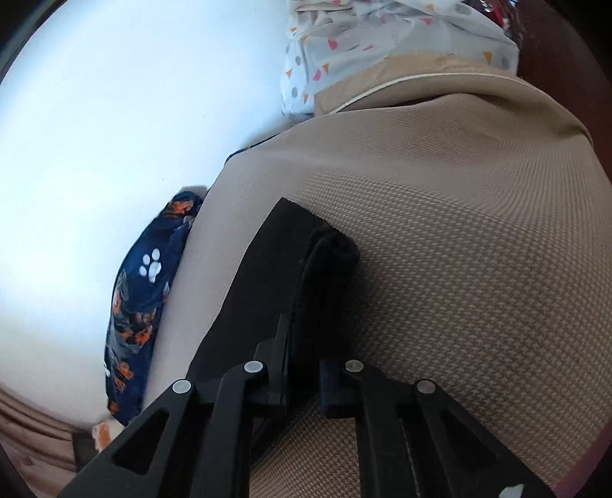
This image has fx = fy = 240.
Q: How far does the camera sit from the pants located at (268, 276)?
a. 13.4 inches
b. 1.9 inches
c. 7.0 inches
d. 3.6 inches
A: c.
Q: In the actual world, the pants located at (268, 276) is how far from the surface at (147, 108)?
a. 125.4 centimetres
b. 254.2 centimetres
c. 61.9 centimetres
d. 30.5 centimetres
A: c.
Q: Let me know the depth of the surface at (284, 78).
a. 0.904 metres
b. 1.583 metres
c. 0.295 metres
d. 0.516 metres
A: d.
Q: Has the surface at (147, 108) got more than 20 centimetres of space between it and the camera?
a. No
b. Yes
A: b.
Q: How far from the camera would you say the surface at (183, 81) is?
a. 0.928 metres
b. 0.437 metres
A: b.
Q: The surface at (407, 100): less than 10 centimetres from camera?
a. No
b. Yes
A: a.
